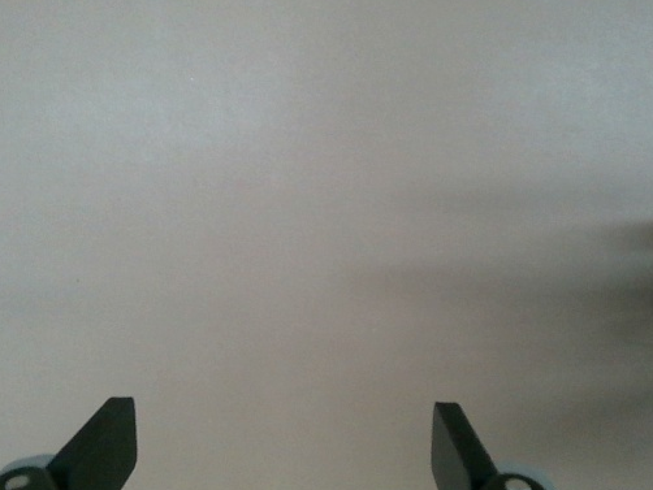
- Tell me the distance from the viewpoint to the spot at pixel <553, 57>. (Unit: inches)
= 20.5
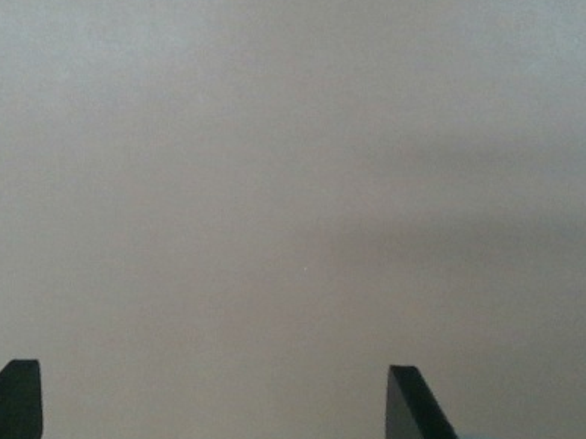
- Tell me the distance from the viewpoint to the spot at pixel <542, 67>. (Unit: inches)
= 23.2
